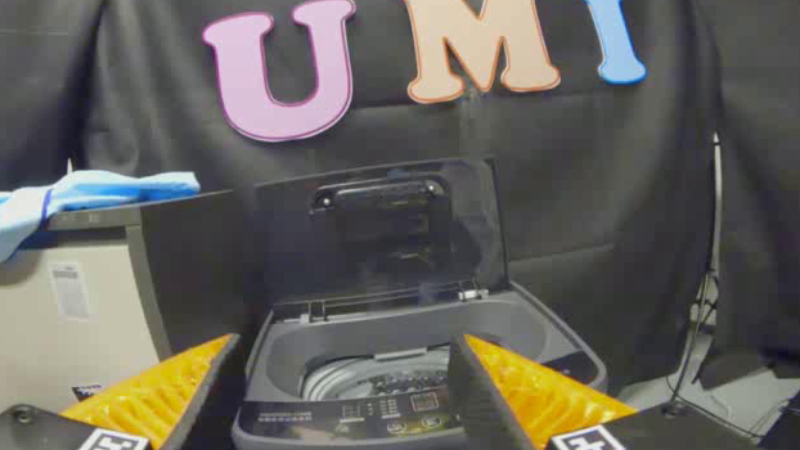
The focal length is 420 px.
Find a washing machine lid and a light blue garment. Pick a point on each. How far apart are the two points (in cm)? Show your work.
Washing machine lid: pixel (382, 238), depth ≈ 56.5 cm
Light blue garment: pixel (12, 212), depth ≈ 25.9 cm
Difference across the image ≈ 32.3 cm
Depth difference = 56.5 - 25.9 = 30.6 cm
Total distance = sqrt(difference across the image^2 + depth difference^2) = sqrt(32.3^2 + 30.6^2) = 44.5 cm
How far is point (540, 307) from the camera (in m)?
0.46
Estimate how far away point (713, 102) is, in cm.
76.6
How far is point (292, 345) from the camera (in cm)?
47.8
